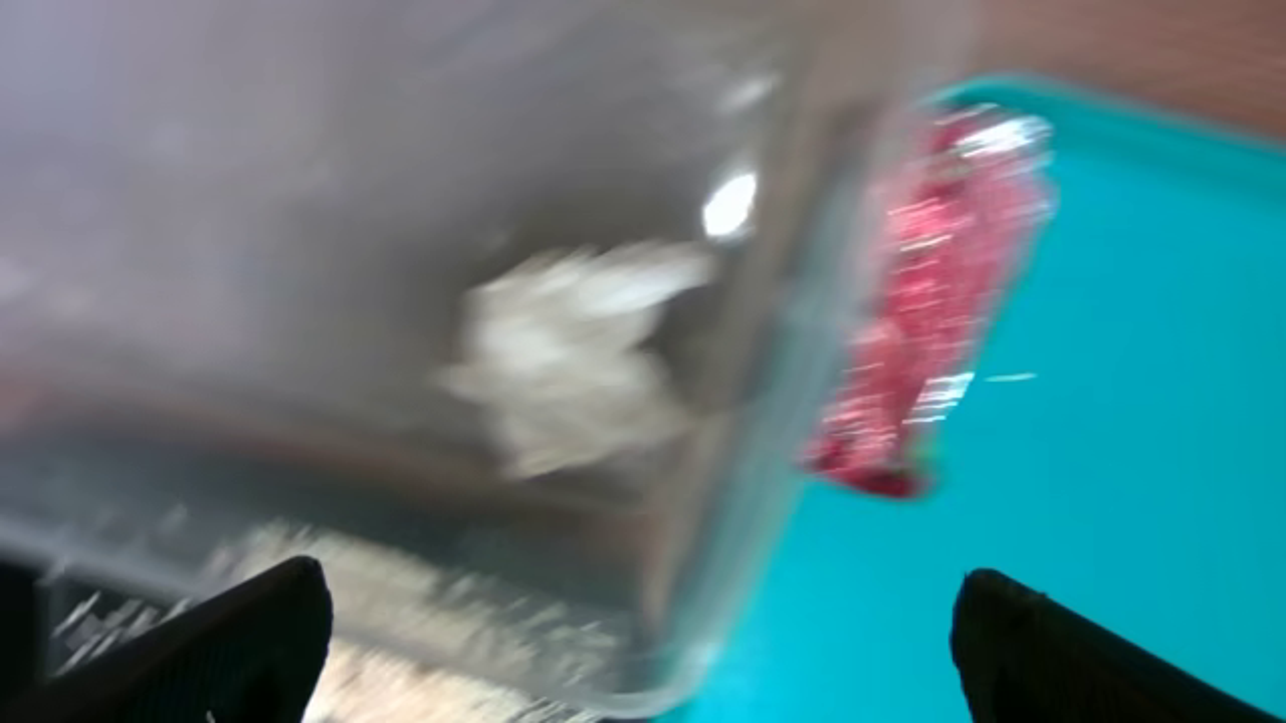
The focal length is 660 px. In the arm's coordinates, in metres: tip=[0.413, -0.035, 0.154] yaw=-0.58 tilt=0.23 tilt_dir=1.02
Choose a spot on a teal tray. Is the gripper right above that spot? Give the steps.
Teal tray: at (1146, 420)
Where the gripper would land: (645, 359)
Error right in the image ≈ 0.189 m
Error up in the image ≈ -0.020 m
Image right, in the arm's axes = (cos(yaw), sin(yaw)) = (cos(-0.58), sin(-0.58)) = (0.836, -0.548)
Image up, in the arm's axes = (-sin(yaw), cos(yaw)) = (0.548, 0.836)
Move = error right * image right + error up * image up = 0.189 * (0.836, -0.548) + (-0.020) * (0.548, 0.836) = (0.147, -0.120) m
Goal = tip + move = (0.413, -0.035) + (0.147, -0.120) = (0.560, -0.155) m
Length of the move = sqrt(0.147^2 + (-0.120)^2) = 0.190 m
Lined up (within 0.02 m)? 0.190 >= 0.02, so no
